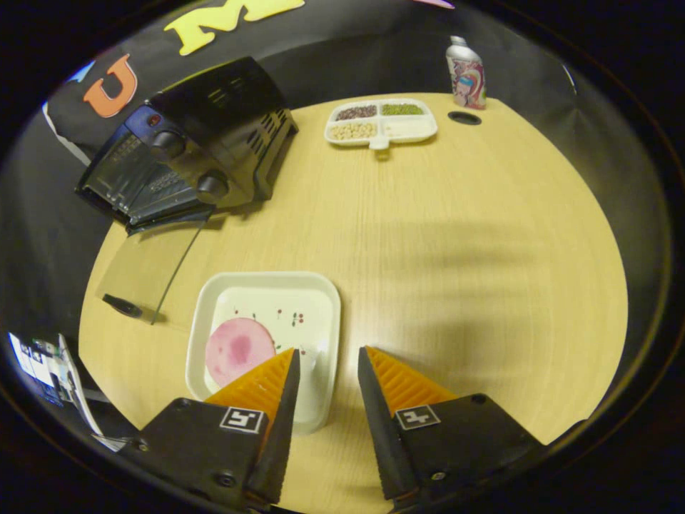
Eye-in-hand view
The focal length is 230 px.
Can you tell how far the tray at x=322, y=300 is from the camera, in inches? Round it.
Roughly 7 in
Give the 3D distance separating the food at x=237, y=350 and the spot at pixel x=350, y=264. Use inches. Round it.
Roughly 5 in
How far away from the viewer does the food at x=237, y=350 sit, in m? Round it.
Roughly 0.17 m
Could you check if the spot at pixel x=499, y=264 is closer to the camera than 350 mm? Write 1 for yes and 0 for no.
1
